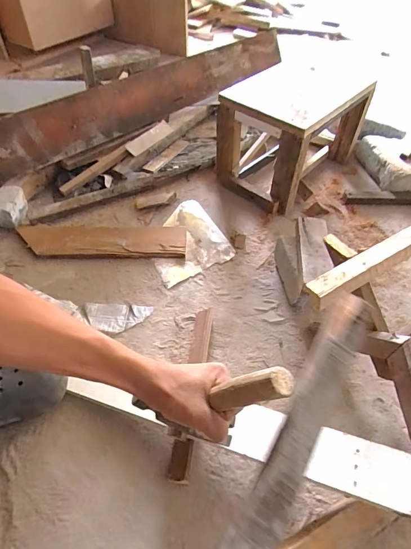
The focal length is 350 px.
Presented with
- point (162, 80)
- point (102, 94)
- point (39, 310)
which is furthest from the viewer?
point (162, 80)

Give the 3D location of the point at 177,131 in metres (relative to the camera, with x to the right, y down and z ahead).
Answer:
(-0.082, -0.413, 1.005)

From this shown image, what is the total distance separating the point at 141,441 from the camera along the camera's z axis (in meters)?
0.499

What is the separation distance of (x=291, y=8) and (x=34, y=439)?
8.633 feet

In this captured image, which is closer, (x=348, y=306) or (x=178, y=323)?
(x=348, y=306)

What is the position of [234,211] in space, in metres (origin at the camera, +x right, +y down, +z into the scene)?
(0.070, -0.153, 0.841)

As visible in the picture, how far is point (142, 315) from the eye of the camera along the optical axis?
0.639 m

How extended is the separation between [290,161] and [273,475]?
2.040 feet

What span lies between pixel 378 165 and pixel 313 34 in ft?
4.339

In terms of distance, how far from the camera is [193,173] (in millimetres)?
916

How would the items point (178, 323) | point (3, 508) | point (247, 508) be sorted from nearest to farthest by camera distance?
point (247, 508), point (3, 508), point (178, 323)

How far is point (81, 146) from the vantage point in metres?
0.864

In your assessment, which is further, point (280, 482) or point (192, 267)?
point (192, 267)

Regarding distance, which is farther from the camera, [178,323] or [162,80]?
[162,80]

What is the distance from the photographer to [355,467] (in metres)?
0.419

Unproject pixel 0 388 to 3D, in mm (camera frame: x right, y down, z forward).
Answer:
(-280, 156, 475)

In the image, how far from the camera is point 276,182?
0.801 metres

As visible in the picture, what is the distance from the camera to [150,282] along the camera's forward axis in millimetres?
690

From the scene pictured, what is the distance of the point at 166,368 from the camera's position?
0.384 m

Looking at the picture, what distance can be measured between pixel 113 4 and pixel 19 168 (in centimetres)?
94.2

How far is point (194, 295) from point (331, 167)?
0.624m

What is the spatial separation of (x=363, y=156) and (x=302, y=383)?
2.821 ft

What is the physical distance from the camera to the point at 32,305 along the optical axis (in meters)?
0.338
